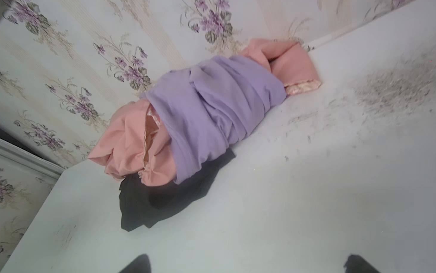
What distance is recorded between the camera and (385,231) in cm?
15.7

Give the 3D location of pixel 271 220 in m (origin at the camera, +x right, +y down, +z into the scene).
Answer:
(0.065, 0.095, 0.229)

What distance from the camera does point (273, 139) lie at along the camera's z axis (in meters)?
0.298

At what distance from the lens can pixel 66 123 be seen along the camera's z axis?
682mm

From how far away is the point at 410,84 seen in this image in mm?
219

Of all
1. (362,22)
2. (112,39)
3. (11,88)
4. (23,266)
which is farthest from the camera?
(11,88)

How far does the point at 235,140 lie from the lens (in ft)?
1.040

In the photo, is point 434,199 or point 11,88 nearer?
point 434,199

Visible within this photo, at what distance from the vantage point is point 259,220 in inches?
9.34

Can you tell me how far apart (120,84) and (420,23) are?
24.09 inches

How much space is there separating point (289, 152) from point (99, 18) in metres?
0.459

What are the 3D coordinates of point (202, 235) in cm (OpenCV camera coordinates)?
(-1.9, 12.9, 27.4)

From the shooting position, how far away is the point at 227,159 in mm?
327

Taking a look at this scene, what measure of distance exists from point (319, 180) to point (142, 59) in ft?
1.493

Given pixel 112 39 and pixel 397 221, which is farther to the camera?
pixel 112 39

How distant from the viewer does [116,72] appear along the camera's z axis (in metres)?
0.537

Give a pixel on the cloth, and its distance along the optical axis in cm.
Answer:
(158, 202), 30.2 cm

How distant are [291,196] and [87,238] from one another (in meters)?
0.436
